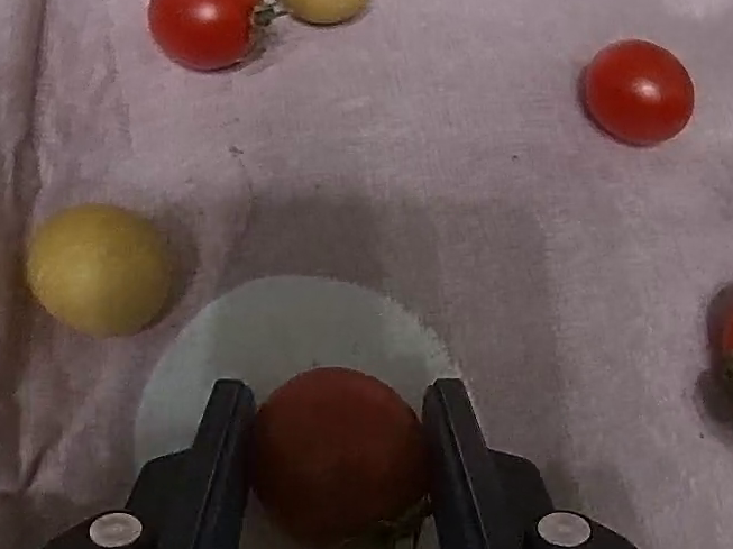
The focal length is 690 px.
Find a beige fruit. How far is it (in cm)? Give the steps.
Position in the image: (100, 271)
Edge pixels: (99, 204), (99, 336)
Span in pixels = 336 − 204 = 132 px
Physical span ≈ 2.5 cm
Distance from the camera = focal length × physical span / span in pixels = 690 × 2.5 / 132 = 13.1 cm
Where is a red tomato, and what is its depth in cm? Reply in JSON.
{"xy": [637, 89], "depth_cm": 16.7}
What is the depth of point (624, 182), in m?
0.174
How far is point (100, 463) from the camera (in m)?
0.117
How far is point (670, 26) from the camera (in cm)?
21.4
